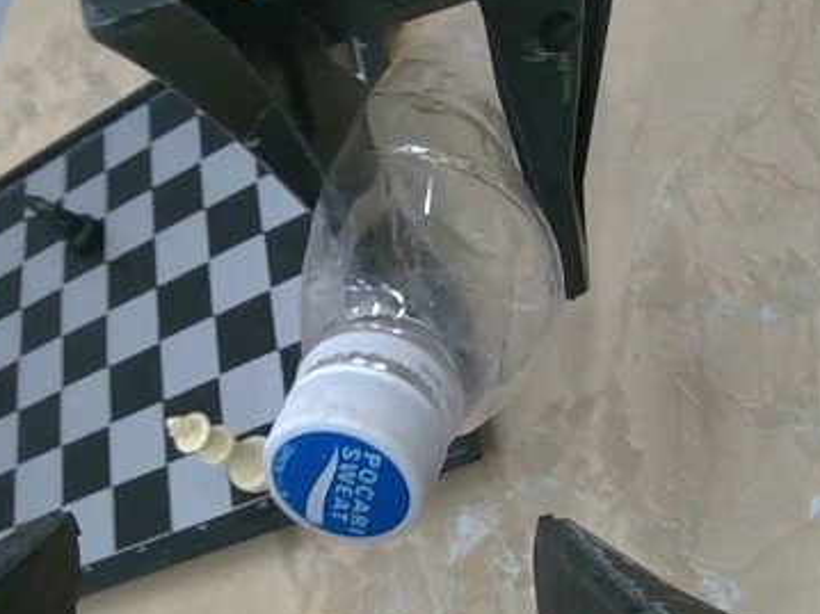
**Question:** If the chessboard near (151, 327) were pushed to the left in the image, would it end up nearer the photo's centre?
**Answer:** no

**Question:** Would cropping away the right half of the photo leave the chessboard near (151, 327) in it?
**Answer:** yes

